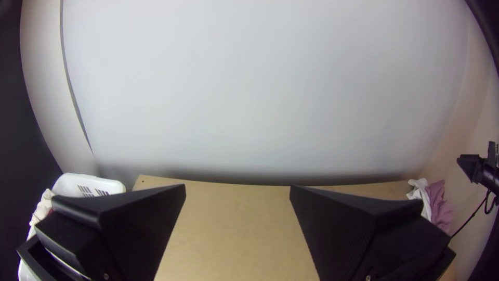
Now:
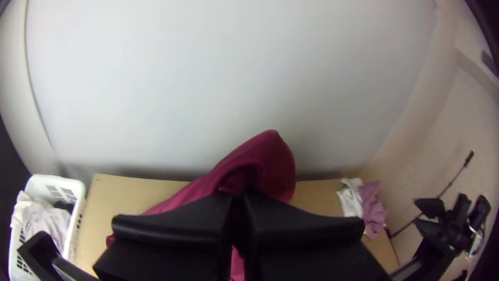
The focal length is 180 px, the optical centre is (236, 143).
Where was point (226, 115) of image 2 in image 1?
[300, 105]
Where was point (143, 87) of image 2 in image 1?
[202, 70]
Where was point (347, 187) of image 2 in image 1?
[416, 188]
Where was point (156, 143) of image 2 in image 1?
[215, 140]
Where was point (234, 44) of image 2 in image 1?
[306, 22]
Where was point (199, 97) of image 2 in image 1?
[270, 82]
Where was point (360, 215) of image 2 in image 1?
[430, 217]
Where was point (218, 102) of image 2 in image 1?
[291, 89]
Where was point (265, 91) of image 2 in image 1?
[341, 77]
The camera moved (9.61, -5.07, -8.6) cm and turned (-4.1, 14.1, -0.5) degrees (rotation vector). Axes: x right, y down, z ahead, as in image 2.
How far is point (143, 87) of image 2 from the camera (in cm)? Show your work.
In image 1: (202, 70)
Lens distortion: too large to triangulate
Depth by eye ~ 47.8 cm
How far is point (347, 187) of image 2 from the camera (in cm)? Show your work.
In image 1: (416, 188)
Lens distortion: too large to triangulate
Depth by eye ~ 72.8 cm
